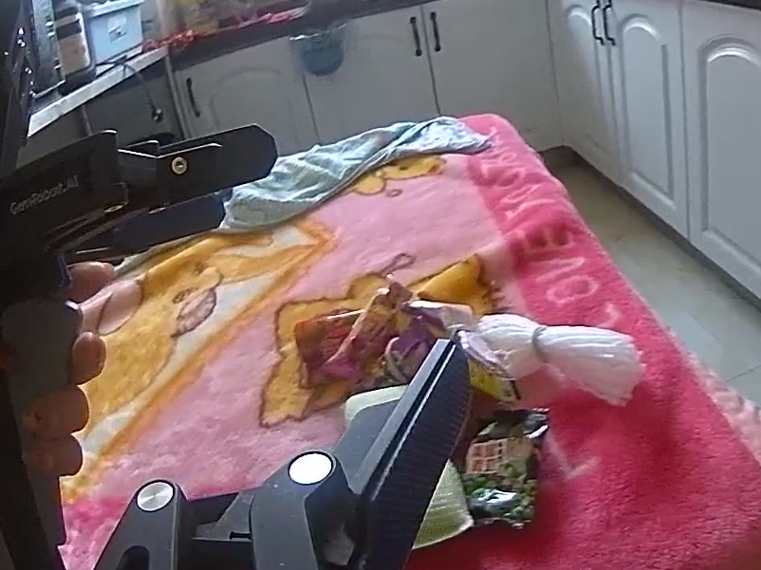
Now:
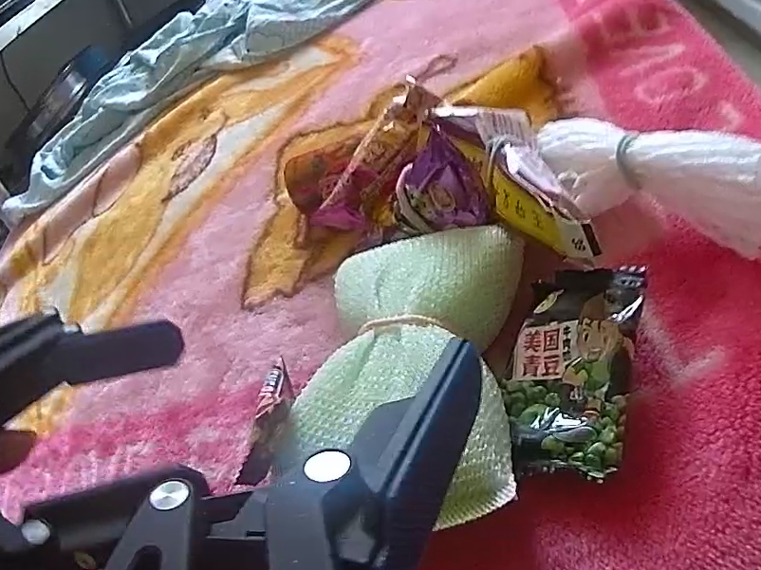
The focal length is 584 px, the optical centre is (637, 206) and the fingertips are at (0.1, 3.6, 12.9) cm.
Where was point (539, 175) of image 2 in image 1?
[483, 351]
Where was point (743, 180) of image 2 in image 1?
[608, 357]
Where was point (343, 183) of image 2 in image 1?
[345, 346]
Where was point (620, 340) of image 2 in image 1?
[532, 449]
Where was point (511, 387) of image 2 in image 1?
[465, 477]
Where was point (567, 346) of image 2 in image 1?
[500, 453]
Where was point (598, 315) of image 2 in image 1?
[519, 435]
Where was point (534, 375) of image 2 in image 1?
[479, 471]
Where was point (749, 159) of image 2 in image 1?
[611, 345]
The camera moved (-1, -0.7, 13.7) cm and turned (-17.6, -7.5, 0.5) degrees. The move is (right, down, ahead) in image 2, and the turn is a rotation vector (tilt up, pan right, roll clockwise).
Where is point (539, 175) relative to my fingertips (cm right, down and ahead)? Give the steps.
Match in image 1: (483, 351)
Lens distortion: too large to triangulate
Depth by eye ≈ 21.9 cm
Right of the camera = (x - centre x) * depth / focal length = (539 - 637) * 21.9 / 584 = -3.7 cm
Down from the camera = (y - centre y) * depth / focal length = (175 - 206) * 21.9 / 584 = -1.2 cm
Offset = (right, down, depth) - fingertips = (-3.7, -1.2, 21.9) - (0.1, 3.6, 12.9) = (-3.8, -4.8, 9.0) cm
Between the fingers? no
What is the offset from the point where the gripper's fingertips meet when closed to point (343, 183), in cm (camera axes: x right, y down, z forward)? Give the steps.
Match in image 1: (345, 346)
Lens distortion: too large to triangulate
Depth by eye ≈ 24.9 cm
Right of the camera ≈ -13.8 cm
Down from the camera ≈ -1.1 cm
Offset = (right, down, depth) - fingertips = (-13.8, -1.1, 24.9) - (0.1, 3.6, 12.9) = (-13.9, -4.7, 12.0) cm
Between the fingers? no
